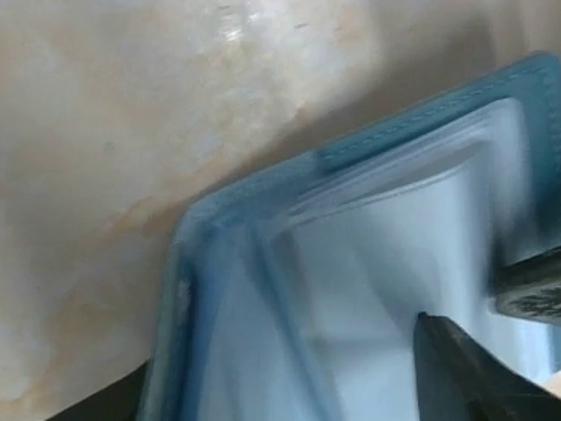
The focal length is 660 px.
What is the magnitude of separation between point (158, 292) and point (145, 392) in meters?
0.05

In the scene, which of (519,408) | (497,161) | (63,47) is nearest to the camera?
(519,408)

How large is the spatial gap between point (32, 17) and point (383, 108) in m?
0.08

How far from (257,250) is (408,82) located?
5.6 centimetres

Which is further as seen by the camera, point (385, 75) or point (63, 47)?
point (385, 75)

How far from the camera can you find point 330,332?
0.477 ft

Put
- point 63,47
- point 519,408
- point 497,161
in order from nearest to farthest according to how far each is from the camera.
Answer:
1. point 519,408
2. point 63,47
3. point 497,161

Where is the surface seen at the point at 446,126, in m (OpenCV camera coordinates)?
(0.035, -0.018, 0.138)

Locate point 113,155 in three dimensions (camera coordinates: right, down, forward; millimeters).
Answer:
(-33, -11, 132)

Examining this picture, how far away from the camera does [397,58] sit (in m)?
0.15

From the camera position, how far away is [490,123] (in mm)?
139

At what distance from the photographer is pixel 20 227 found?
12.9 centimetres

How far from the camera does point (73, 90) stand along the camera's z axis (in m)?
0.13

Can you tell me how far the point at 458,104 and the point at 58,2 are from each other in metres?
0.08

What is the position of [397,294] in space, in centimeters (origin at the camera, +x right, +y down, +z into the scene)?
(2.6, 1.9, 14.4)

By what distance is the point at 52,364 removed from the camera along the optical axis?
13.9 centimetres

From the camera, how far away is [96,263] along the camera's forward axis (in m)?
0.14

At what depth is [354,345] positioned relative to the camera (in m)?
0.15

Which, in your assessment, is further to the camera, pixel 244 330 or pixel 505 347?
pixel 505 347

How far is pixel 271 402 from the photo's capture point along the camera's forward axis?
0.13 meters

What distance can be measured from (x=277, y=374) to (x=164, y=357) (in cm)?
3.0

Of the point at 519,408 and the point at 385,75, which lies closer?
the point at 519,408

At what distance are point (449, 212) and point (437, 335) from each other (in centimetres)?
2.6
